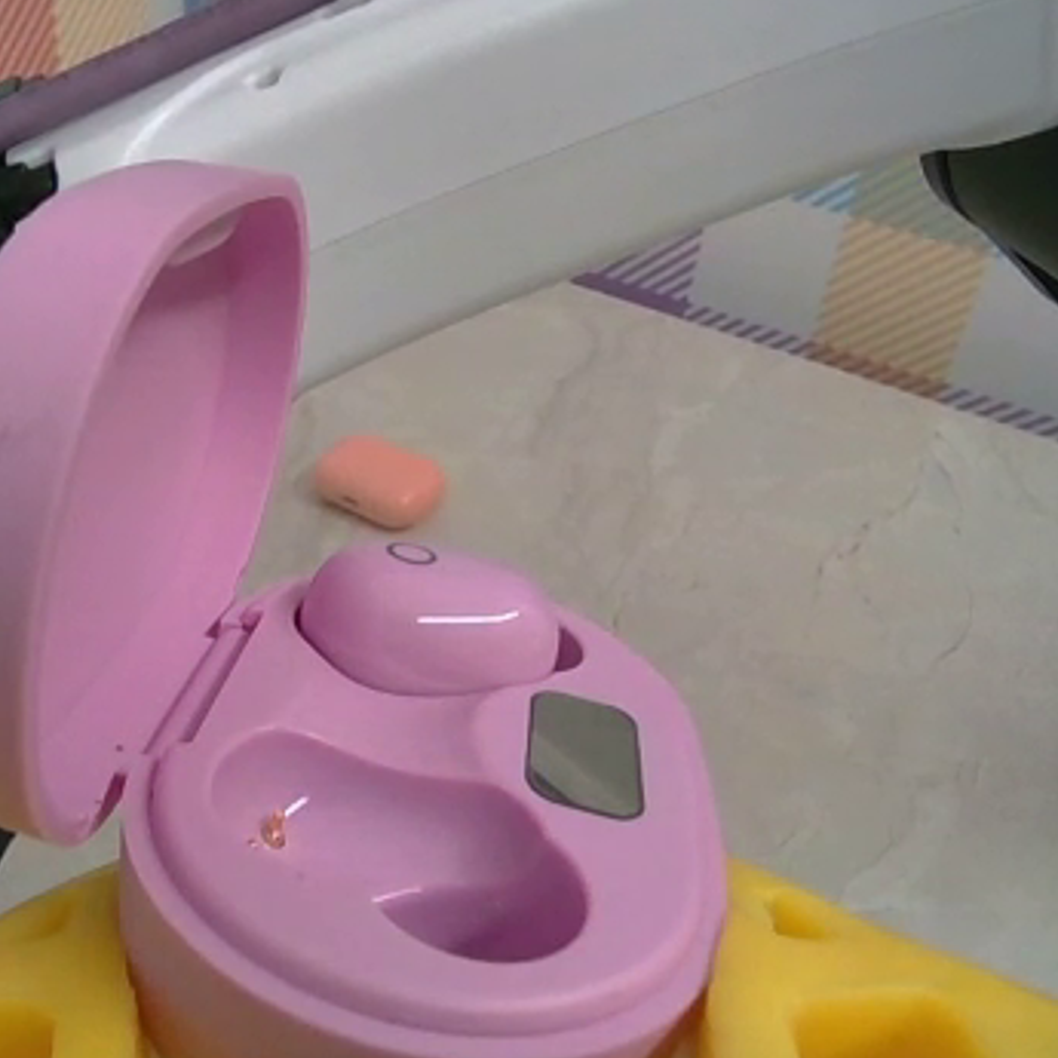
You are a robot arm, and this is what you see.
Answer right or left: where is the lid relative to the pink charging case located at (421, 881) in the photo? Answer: left
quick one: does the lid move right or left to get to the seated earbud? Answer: right
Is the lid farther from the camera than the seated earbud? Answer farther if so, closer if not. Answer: closer
